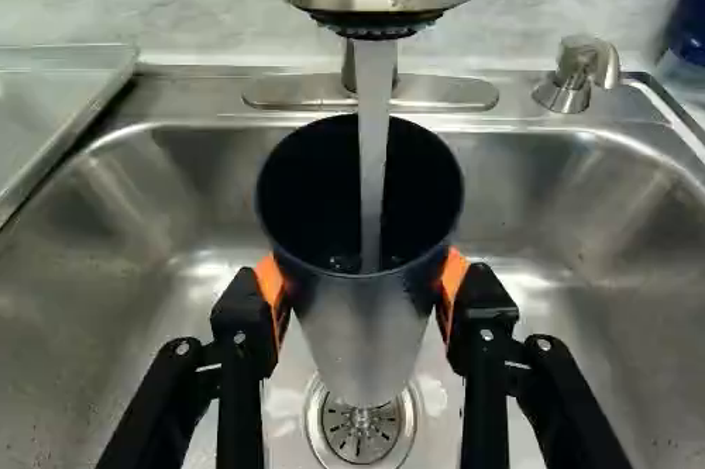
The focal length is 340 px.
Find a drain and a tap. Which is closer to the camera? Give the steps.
Drain: pixel (361, 444), depth: about 33.6 cm
Tap: pixel (590, 58), depth: about 28.1 cm
Comparison: 28.1 < 33.6
Closer to the camera: tap
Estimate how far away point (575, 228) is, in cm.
35.9
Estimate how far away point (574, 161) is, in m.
0.32
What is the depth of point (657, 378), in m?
0.29
